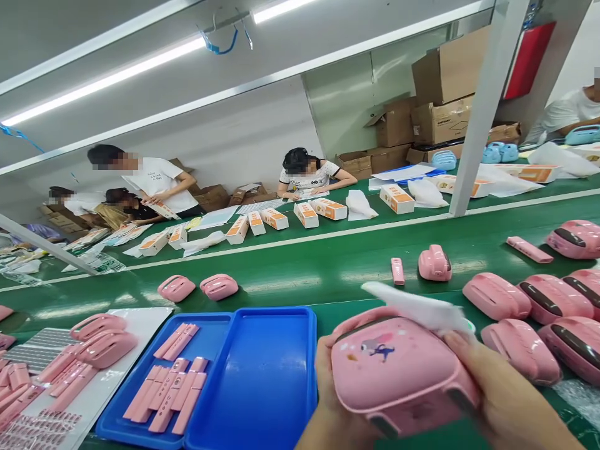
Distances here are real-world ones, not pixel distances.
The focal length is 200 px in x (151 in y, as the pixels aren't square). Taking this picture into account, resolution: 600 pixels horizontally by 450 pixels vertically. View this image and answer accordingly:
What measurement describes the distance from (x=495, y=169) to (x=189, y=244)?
1768 millimetres

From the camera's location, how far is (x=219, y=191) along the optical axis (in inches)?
130.25

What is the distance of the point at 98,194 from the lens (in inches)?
90.63

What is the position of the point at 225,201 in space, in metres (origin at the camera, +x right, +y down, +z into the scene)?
(-1.374, -0.572, 3.533)

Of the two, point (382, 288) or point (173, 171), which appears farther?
point (173, 171)

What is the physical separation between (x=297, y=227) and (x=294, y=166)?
615 mm

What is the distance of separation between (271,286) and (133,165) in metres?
1.656

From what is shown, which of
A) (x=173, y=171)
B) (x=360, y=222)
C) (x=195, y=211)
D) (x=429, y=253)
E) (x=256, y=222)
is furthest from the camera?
(x=195, y=211)

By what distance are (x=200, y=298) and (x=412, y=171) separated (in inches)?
60.75

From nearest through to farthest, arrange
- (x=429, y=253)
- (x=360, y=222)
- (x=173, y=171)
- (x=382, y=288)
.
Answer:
(x=382, y=288) < (x=429, y=253) < (x=360, y=222) < (x=173, y=171)

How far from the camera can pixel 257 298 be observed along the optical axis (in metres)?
0.716

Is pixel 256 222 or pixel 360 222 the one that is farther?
pixel 256 222

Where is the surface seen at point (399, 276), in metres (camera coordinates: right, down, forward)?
(0.308, 0.213, 0.632)

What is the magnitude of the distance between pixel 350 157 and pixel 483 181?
2248mm

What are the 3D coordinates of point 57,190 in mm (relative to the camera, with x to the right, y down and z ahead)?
(-2891, -544, 2149)

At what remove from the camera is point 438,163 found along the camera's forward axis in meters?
1.336

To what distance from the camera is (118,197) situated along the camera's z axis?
6.354 feet

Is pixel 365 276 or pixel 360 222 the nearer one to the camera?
pixel 365 276

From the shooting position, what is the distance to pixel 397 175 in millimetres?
1328

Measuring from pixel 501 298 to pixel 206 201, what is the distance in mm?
3515

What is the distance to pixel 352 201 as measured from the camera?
1115mm

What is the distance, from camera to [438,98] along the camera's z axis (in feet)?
6.512

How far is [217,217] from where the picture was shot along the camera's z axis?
1.564m
